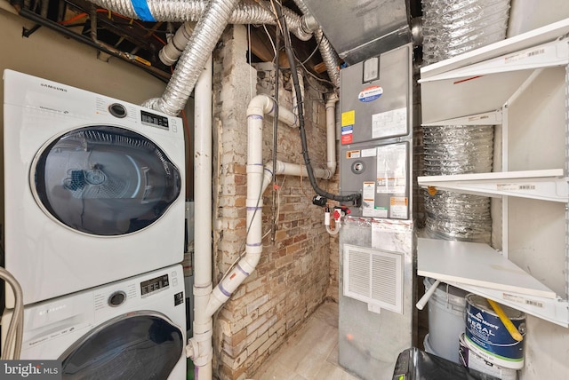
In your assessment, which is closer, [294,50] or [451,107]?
[451,107]

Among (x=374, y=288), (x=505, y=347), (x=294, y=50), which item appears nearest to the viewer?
(x=505, y=347)

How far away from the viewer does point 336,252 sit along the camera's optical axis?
2.46 meters

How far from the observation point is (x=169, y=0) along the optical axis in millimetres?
1069

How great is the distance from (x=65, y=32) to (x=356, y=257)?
216cm

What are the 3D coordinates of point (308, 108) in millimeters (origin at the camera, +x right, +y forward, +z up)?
(246, 2068, 848)

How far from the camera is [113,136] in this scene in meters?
0.90

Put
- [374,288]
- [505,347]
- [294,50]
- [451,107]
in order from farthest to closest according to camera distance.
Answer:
[294,50], [374,288], [451,107], [505,347]

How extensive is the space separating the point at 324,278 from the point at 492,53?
2.28 meters

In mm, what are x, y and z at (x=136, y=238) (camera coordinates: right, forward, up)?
(-723, 969, -237)

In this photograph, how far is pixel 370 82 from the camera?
1337 mm

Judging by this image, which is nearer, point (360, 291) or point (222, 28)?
point (222, 28)

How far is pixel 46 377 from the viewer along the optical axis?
0.73 meters

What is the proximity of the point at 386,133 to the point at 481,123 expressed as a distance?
1.51ft

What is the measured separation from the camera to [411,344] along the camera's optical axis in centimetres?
121

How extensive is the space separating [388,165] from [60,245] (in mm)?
1664

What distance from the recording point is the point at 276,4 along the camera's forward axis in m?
1.26

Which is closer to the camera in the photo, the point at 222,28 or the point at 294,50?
the point at 222,28

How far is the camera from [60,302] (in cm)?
78

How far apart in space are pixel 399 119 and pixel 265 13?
1.10 metres

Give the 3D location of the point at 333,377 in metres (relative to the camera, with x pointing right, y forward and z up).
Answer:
(0.35, 1.41, -1.34)

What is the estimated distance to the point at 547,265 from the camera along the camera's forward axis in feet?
2.43

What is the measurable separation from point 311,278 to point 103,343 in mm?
1683
